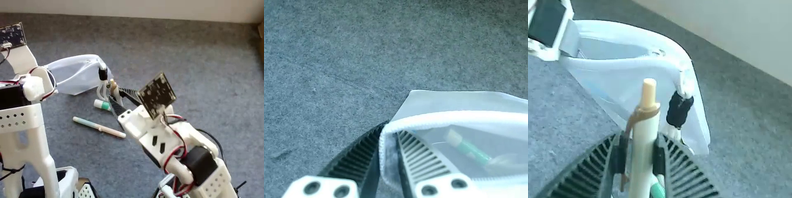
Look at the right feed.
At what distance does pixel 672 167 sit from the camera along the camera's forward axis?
102 millimetres

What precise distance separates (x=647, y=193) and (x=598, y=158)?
0.117ft

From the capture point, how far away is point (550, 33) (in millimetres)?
187

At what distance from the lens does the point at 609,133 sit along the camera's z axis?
1.305 feet

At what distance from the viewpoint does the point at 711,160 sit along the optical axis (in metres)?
0.381

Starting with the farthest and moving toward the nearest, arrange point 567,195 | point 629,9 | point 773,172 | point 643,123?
point 629,9, point 773,172, point 643,123, point 567,195

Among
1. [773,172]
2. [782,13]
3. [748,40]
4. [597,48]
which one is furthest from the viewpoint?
[748,40]

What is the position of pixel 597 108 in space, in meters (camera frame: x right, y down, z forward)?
(-0.102, 0.015, 0.429)

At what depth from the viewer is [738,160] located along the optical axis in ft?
1.262

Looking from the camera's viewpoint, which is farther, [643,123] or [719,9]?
[719,9]

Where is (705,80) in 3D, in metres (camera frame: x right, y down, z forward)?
(0.085, -0.035, 0.497)

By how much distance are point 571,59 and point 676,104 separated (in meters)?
0.097

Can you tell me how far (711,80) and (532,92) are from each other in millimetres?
315

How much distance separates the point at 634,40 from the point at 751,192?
10.27 inches

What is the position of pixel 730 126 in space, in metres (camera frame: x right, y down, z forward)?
(0.112, 0.044, 0.426)

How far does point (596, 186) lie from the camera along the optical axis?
0.299ft

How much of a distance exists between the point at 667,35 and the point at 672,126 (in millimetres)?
399

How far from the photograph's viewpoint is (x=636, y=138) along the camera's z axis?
11.8 cm

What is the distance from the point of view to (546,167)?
0.353m

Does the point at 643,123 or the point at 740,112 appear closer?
the point at 643,123

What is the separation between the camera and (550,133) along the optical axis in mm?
390

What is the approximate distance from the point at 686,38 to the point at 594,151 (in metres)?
0.510

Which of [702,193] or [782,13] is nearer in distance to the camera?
[702,193]
